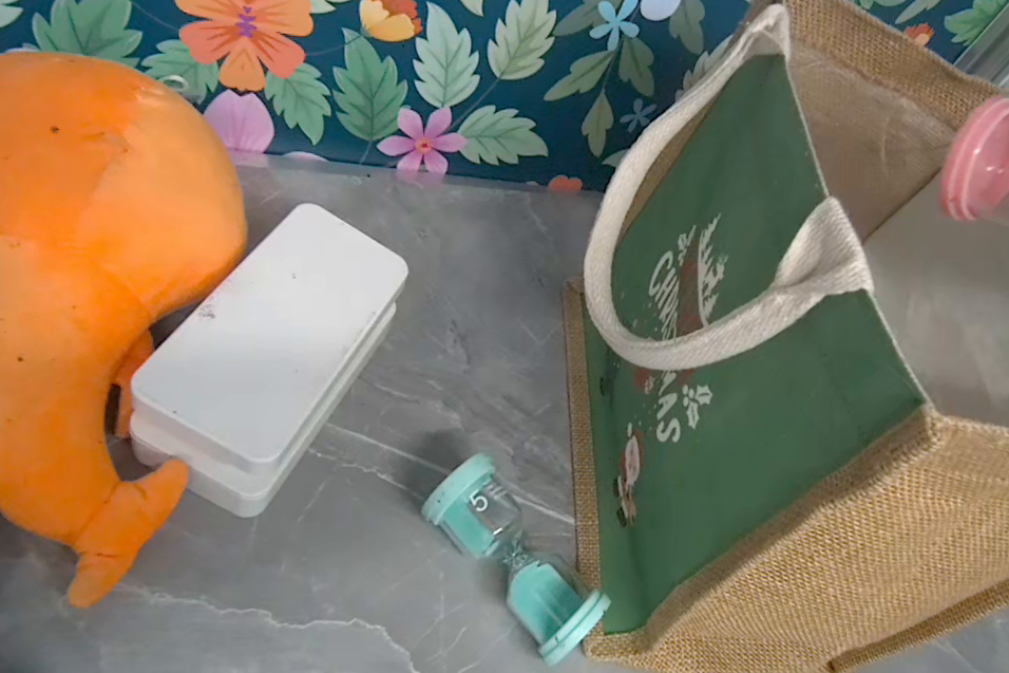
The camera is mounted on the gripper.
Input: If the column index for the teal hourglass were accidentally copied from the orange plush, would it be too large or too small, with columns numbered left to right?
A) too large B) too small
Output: B)
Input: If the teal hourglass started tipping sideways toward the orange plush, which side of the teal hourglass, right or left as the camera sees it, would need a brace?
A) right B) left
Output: B)
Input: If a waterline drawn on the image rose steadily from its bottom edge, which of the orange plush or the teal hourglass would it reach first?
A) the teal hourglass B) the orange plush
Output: A)
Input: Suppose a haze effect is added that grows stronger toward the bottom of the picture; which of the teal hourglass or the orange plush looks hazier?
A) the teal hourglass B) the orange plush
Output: A)
